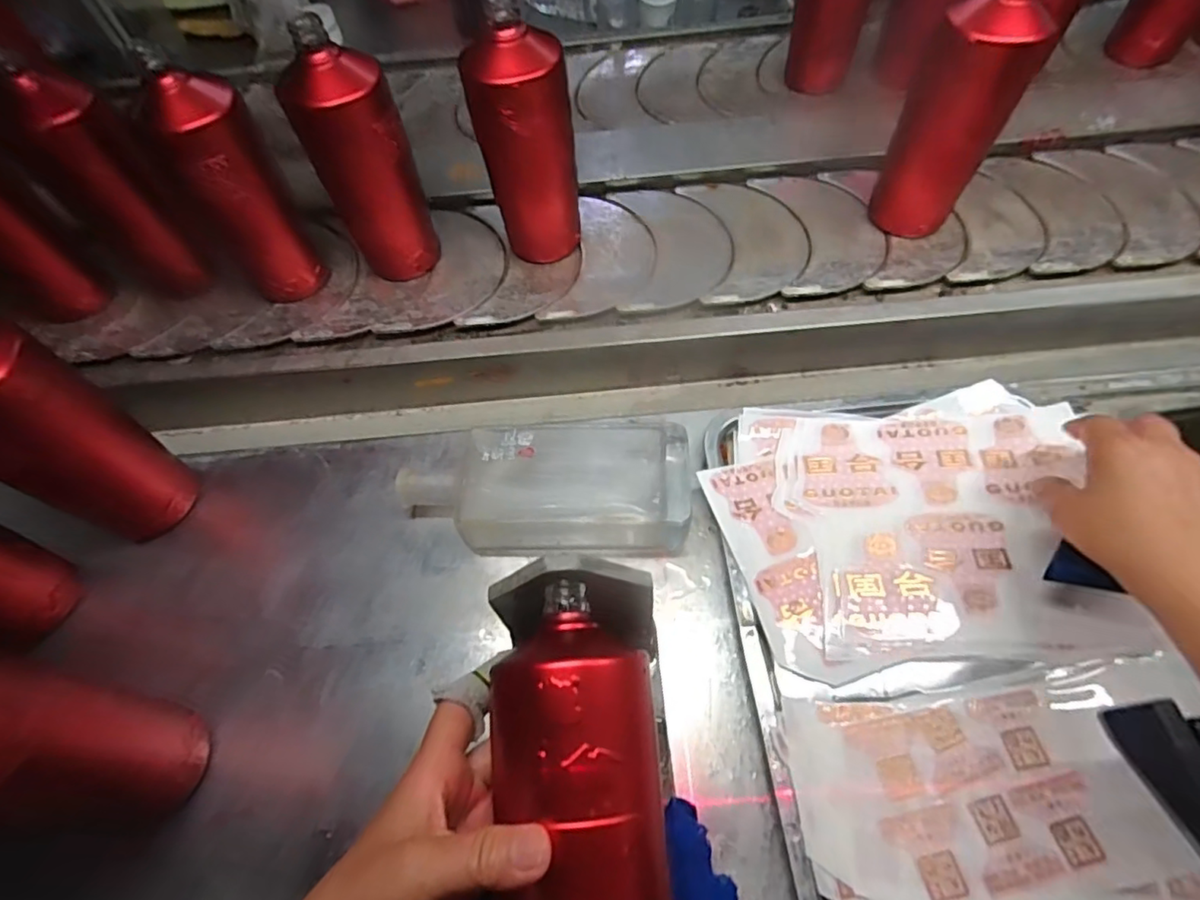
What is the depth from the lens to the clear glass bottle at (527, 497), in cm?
45.3
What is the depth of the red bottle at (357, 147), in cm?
50.9
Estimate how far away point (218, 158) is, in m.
0.487
